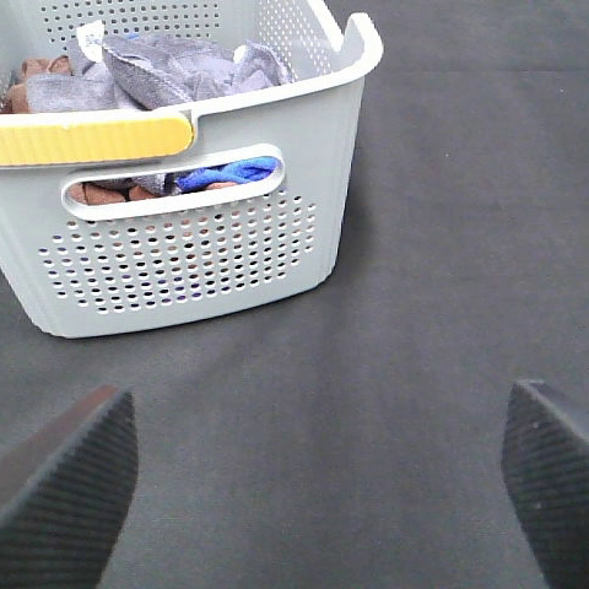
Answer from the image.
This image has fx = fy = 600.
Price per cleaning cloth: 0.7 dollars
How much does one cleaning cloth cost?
One cleaning cloth costs 0.7 dollars.
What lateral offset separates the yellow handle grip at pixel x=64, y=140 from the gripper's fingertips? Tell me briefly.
Best guess: 0.119m to the left.
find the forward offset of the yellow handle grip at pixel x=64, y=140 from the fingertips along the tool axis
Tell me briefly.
Roughly 0.193m.
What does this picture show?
It shows a perforated plastic basket of cloths on a dark surface, with a gripper's two ridged fingers in the foreground.
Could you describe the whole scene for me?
A light grey plastic basket with small holes and a yellow handle sits on a dark surface, holding grey, brown and blue cloths. Two dark, ridged gripper fingers reach in from the lower left and lower right corners. The space between the fingers is empty.
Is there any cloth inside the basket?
Yes, there are cloths in the basket.
